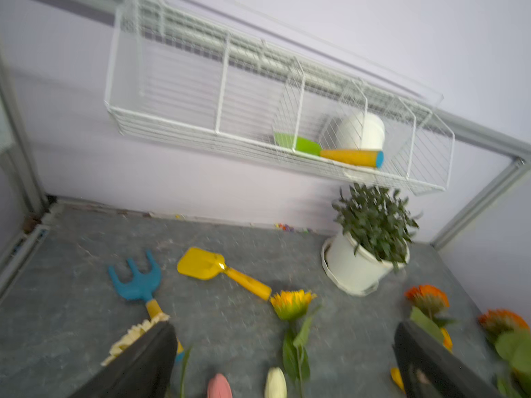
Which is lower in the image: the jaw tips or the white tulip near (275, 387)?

the white tulip near (275, 387)

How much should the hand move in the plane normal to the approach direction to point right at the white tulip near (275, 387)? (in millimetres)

left 9 millimetres; down 315 millimetres

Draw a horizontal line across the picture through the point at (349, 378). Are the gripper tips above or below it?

above

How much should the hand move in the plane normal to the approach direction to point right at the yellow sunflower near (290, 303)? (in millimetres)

right 19 millimetres; down 272 millimetres

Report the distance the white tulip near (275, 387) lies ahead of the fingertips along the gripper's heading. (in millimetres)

137 millimetres

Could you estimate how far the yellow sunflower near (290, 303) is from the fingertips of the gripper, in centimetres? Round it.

37 centimetres

